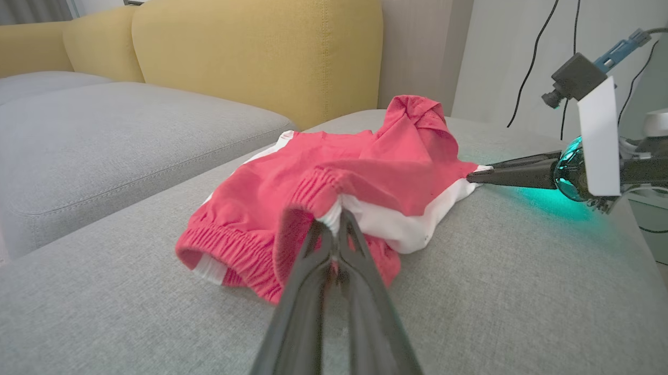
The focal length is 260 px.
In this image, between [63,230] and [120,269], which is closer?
[120,269]

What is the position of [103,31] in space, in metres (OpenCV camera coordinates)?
(-1.184, -0.803, 1.309)

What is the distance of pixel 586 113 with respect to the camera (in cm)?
18.9

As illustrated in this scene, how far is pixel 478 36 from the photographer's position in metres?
0.91

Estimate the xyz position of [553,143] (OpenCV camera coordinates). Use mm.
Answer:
(368, -75, 434)

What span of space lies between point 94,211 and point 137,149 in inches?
5.23

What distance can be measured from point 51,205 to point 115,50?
1.39 m

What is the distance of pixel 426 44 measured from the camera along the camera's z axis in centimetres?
77.9

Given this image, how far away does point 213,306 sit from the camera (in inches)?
6.12

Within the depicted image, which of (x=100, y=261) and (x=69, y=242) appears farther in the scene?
(x=69, y=242)

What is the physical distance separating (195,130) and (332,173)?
1.722 ft

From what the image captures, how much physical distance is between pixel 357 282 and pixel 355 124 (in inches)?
18.95

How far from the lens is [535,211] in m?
0.25

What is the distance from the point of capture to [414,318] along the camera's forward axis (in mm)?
152

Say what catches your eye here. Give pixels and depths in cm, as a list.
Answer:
- white stripe begins (333,214): 9.0 cm

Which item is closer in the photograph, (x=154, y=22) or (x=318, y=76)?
(x=318, y=76)

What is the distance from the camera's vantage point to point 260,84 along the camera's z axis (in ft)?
2.58

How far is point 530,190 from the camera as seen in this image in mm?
286
